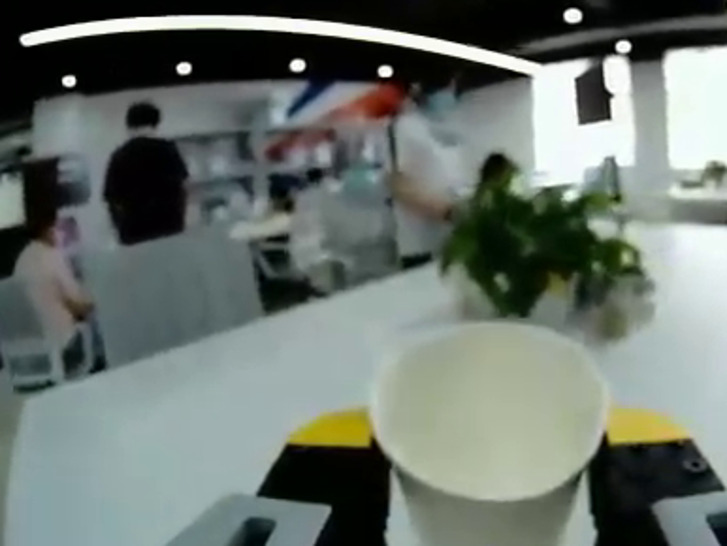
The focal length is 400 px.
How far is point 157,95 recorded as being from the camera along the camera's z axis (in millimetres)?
4120

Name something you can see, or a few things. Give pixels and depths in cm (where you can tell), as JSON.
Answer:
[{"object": "white table", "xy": [174, 417], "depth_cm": 62.5}, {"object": "white paper cup", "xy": [488, 450]}, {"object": "plant", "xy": [541, 256], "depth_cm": 63.7}]

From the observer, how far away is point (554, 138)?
200.75 inches

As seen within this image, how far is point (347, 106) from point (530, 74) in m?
2.80

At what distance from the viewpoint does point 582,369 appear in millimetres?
93

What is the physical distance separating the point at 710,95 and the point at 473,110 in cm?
372.7

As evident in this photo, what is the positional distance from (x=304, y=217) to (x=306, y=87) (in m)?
3.41

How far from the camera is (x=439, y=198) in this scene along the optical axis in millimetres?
1405

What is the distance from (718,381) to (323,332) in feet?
2.63

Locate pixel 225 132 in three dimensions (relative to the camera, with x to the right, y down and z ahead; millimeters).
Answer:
(-1855, -1689, 4702)

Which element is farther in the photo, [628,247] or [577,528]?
[628,247]

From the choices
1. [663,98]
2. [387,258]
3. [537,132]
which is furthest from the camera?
[537,132]

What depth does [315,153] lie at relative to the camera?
17.652ft

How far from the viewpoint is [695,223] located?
2334 mm

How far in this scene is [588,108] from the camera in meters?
1.80

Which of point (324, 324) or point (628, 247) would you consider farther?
point (324, 324)

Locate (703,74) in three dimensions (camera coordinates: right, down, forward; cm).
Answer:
(405.7, -249.1, 316.5)

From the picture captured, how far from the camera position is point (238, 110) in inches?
187.51
